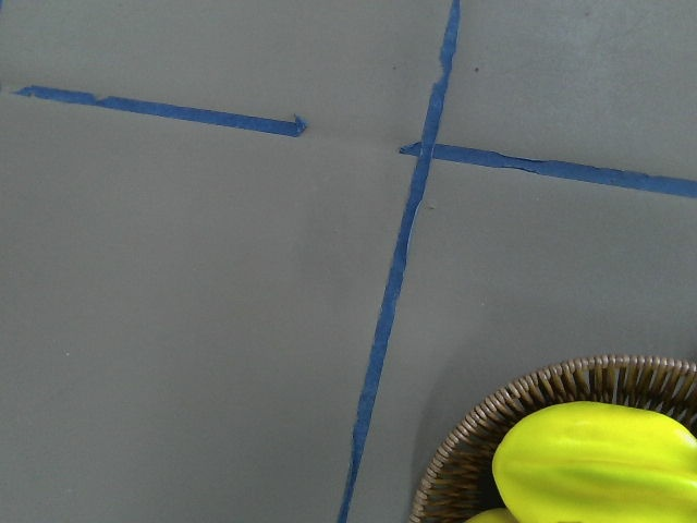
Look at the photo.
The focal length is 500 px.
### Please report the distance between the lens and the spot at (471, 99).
Depth: 33 cm.

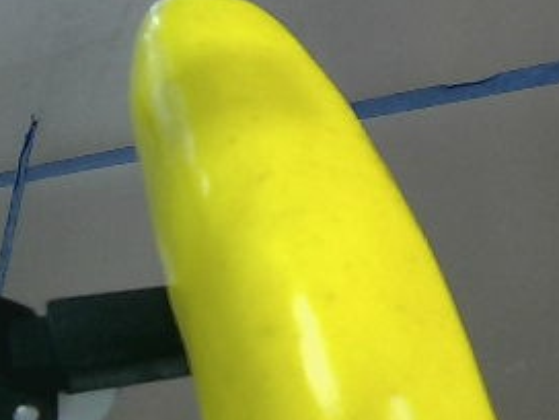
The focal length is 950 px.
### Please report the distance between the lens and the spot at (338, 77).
Depth: 46 cm.

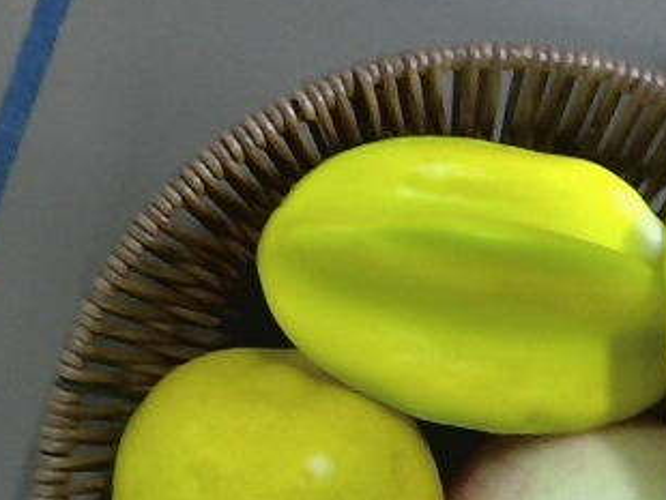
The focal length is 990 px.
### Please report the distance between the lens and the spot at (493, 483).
Depth: 24 cm.

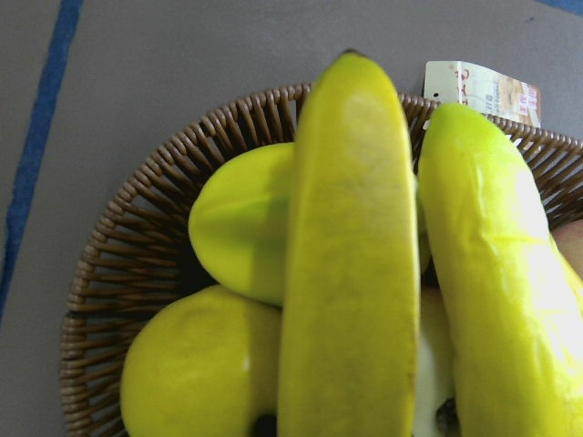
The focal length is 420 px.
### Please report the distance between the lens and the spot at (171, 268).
Depth: 19 cm.

